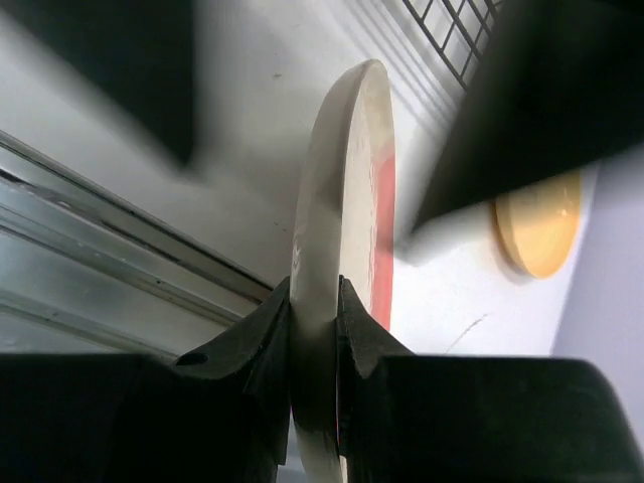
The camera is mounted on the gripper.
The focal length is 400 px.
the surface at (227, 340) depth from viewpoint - 8.7 cm
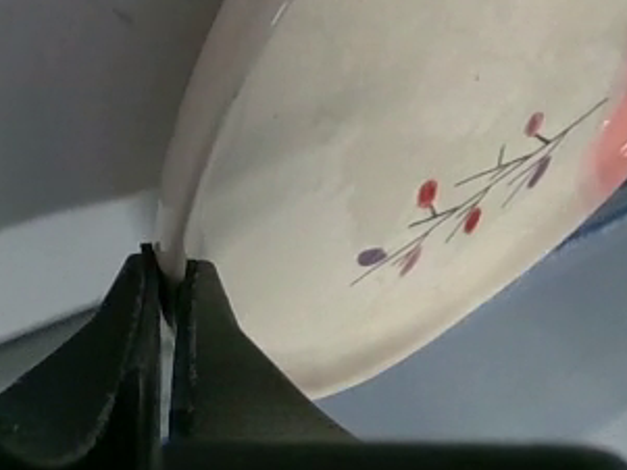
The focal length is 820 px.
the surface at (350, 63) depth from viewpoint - 15.3 cm
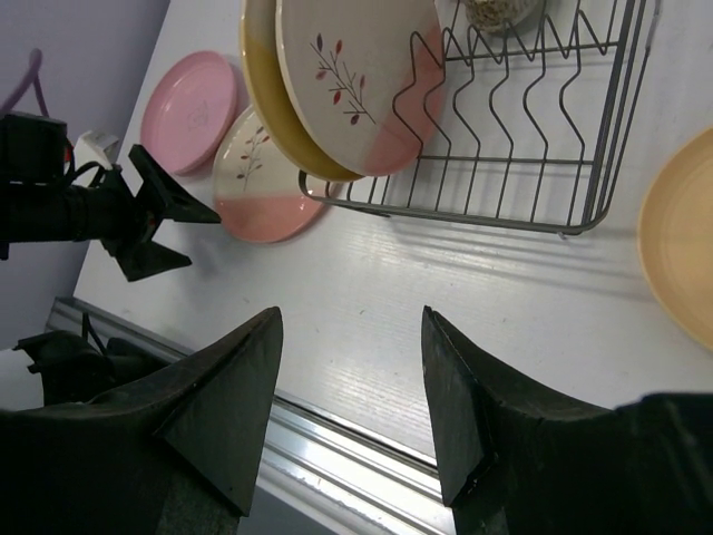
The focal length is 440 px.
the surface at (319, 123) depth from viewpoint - 34.7 cm
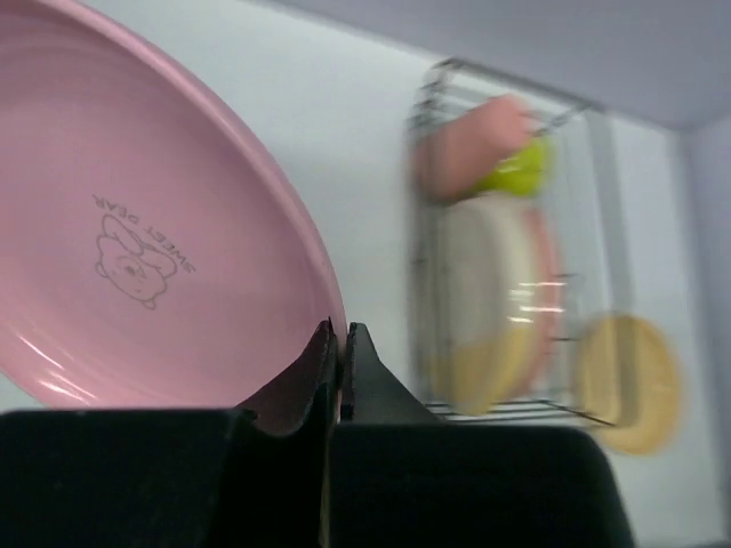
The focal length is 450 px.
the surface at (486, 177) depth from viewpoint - 52.0 cm
